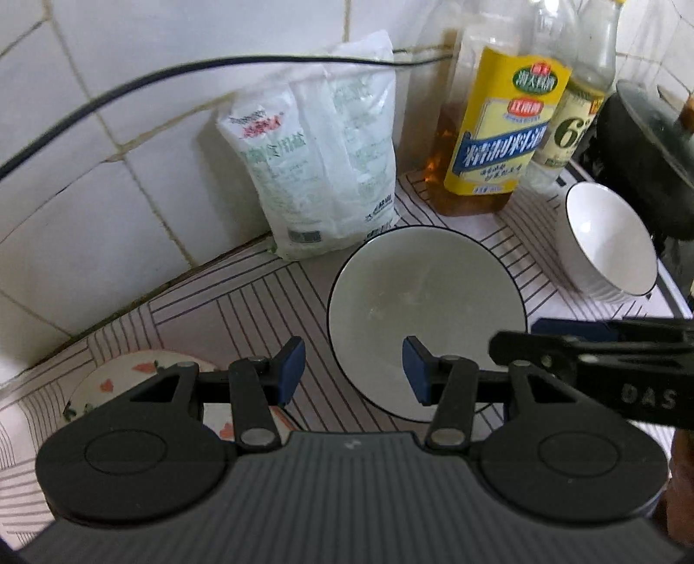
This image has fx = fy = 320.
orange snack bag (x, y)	No orange snack bag visible.
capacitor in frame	0.
white bag (x, y)	(321, 165)
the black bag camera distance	No black bag in this image.
